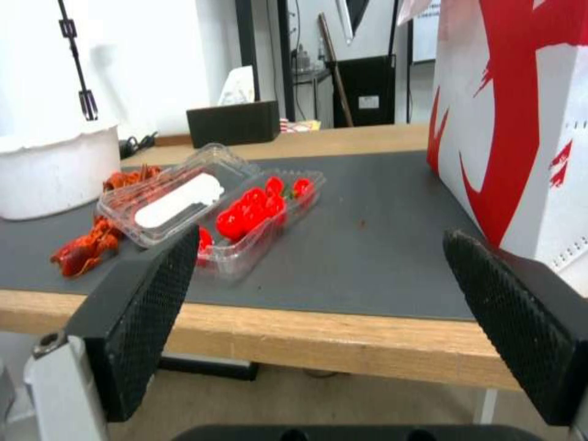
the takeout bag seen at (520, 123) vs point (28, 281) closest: the takeout bag seen at (520, 123)
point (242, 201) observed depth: 384 mm
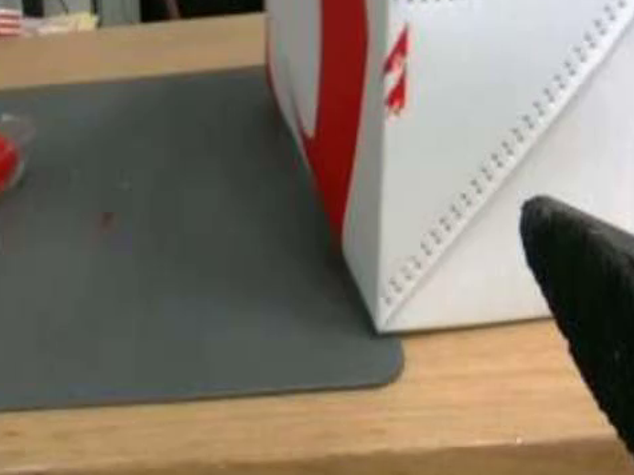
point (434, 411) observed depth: 222 mm
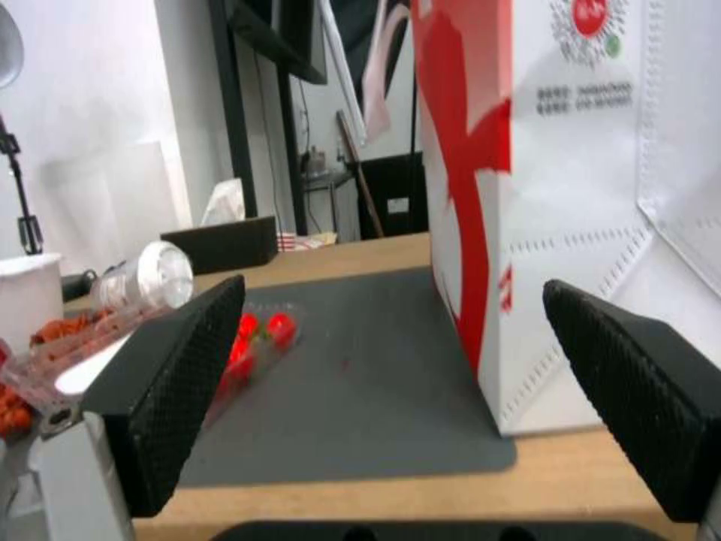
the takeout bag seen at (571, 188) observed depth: 195 mm
